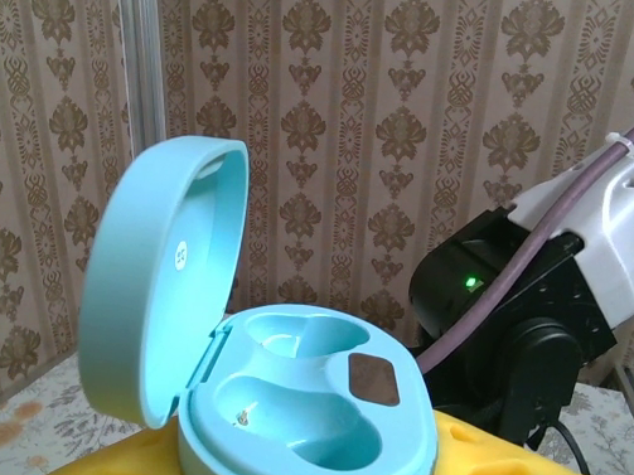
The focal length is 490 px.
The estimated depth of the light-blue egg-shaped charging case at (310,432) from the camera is 3 inches.
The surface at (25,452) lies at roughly 19 inches from the camera.
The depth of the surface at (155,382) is 3 inches.
